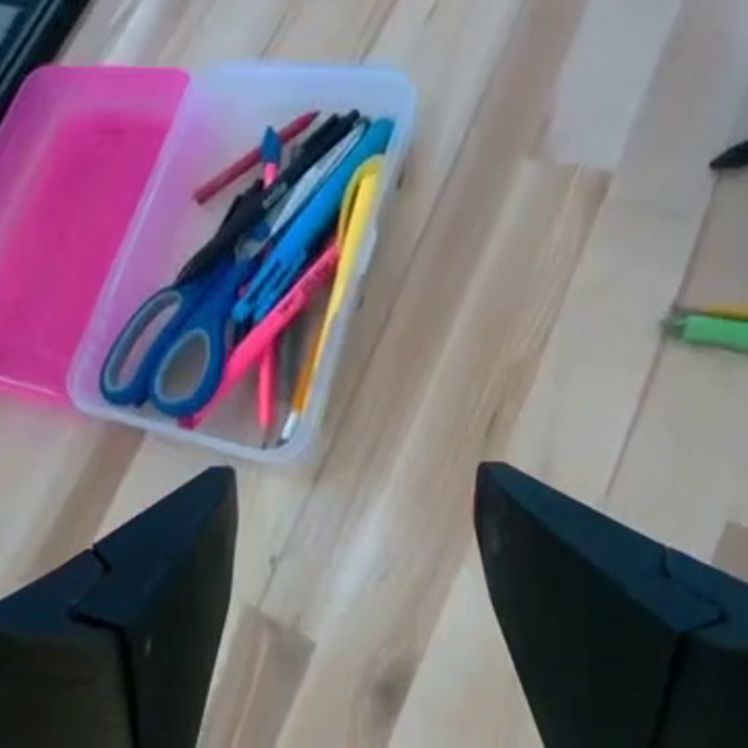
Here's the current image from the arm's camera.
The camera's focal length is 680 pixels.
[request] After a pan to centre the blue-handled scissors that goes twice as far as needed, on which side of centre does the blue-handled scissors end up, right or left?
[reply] right
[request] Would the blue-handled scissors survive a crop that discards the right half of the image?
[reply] yes
